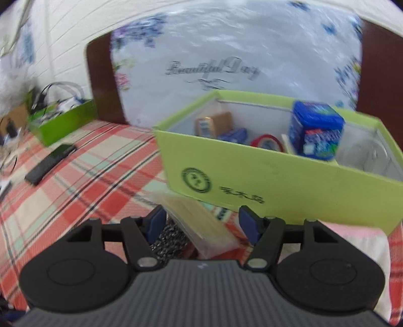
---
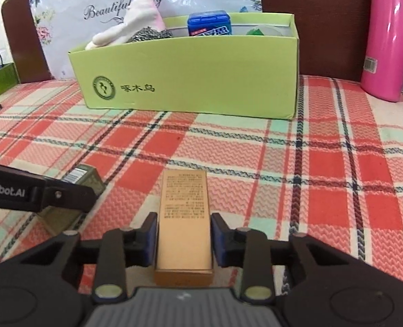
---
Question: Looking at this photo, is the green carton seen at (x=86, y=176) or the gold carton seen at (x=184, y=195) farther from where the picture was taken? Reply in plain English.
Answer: Comparing the gold carton seen at (x=184, y=195) and the green carton seen at (x=86, y=176), the more distant object is the green carton.

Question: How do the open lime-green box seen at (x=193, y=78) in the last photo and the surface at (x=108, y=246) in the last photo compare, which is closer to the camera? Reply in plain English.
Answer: The open lime-green box seen at (x=193, y=78) in the last photo and the surface at (x=108, y=246) in the last photo differ in depth, and the closer of them is the surface at (x=108, y=246) in the last photo.

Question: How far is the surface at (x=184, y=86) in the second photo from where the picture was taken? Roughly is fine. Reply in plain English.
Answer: The depth of the surface at (x=184, y=86) in the second photo is 27 centimetres.

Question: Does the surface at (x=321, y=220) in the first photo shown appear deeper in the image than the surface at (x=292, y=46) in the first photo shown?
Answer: No

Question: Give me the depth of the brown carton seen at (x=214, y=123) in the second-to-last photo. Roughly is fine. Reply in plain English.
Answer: The camera is separated from the brown carton seen at (x=214, y=123) in the second-to-last photo by 27 centimetres.

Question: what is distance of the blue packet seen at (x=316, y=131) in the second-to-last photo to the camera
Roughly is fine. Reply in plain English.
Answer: The scene depth at the blue packet seen at (x=316, y=131) in the second-to-last photo is 17 centimetres.

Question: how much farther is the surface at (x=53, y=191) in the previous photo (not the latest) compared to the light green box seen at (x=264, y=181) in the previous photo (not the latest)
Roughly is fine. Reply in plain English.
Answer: The extra depth of the surface at (x=53, y=191) in the previous photo (not the latest) over the light green box seen at (x=264, y=181) in the previous photo (not the latest) is 9 centimetres.

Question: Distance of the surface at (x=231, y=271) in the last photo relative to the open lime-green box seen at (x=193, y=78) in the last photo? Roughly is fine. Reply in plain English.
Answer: The distance of the open lime-green box seen at (x=193, y=78) in the last photo from the surface at (x=231, y=271) in the last photo is about 19 centimetres.

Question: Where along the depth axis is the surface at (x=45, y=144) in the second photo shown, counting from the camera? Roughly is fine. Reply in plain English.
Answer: The surface at (x=45, y=144) in the second photo shown has a depth from the camera of 28 centimetres.

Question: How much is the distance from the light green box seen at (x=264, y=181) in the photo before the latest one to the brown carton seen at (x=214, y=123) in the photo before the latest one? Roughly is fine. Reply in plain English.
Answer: The brown carton seen at (x=214, y=123) in the photo before the latest one lies at a distance from the light green box seen at (x=264, y=181) in the photo before the latest one of about 14 centimetres.

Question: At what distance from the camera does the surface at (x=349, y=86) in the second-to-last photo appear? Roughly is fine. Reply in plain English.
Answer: Looking through the camera, the surface at (x=349, y=86) in the second-to-last photo is about 19 centimetres away.

